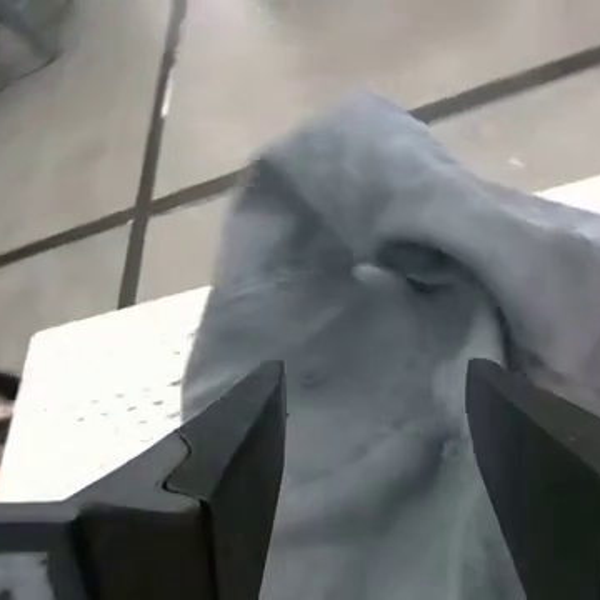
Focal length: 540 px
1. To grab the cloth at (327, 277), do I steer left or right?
The cloth? left.
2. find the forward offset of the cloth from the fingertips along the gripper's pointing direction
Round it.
It's 7 centimeters.
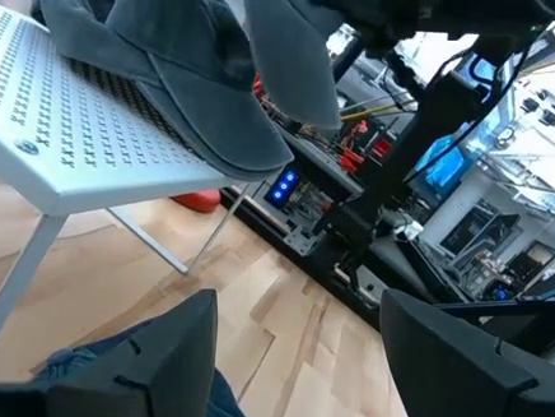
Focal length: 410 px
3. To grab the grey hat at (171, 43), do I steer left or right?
The grey hat at (171, 43)? left.
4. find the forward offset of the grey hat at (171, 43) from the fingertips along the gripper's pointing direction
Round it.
It's 27 centimeters.
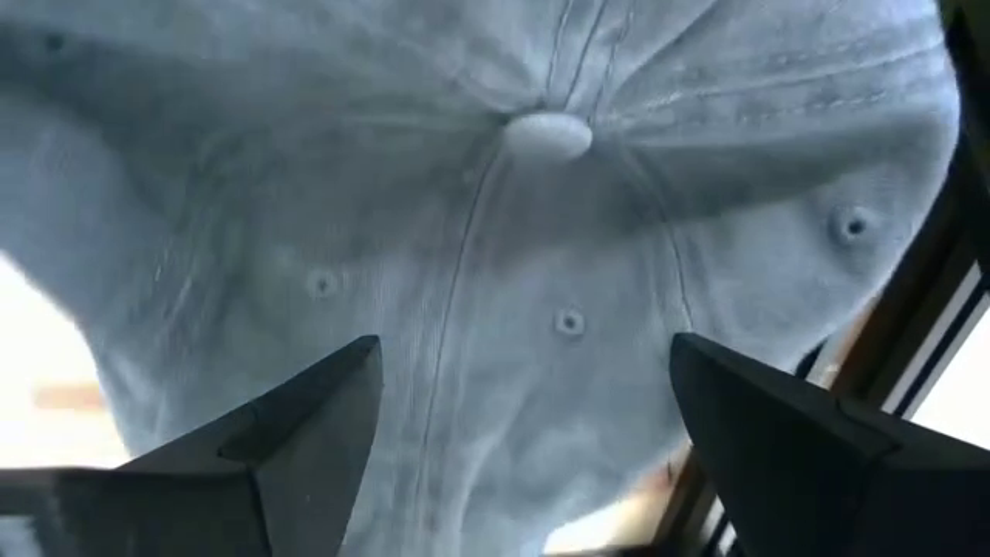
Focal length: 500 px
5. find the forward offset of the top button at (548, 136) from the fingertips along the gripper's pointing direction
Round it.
It's 2 centimeters.
